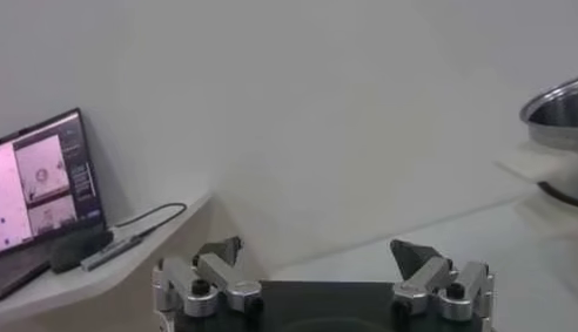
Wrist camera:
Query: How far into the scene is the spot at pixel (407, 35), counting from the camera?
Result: 66.5cm.
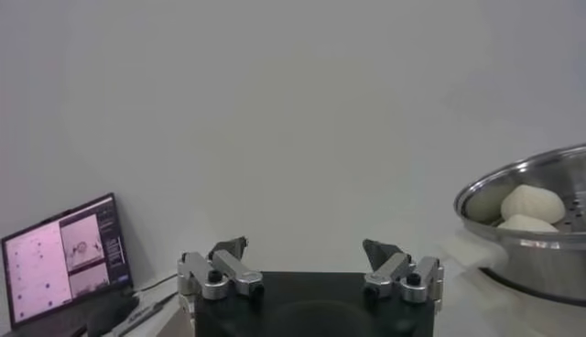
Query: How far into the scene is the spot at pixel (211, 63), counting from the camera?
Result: 75.0cm.
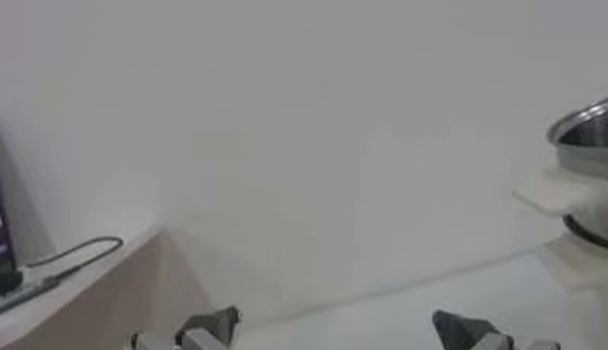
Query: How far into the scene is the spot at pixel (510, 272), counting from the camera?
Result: 66.5cm.
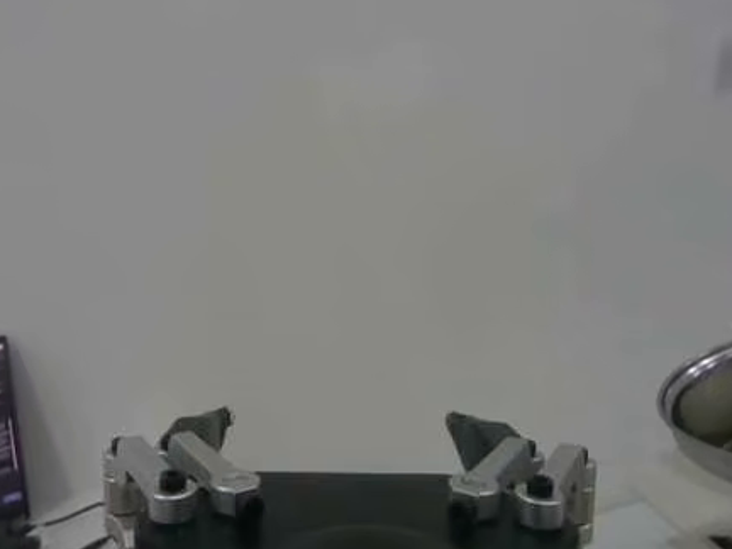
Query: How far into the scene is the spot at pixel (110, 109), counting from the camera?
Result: 75.7cm.
